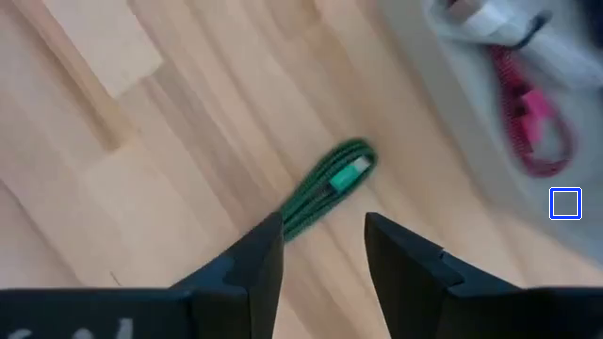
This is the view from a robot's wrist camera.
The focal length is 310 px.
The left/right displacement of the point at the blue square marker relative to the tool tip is 16.7 cm right.
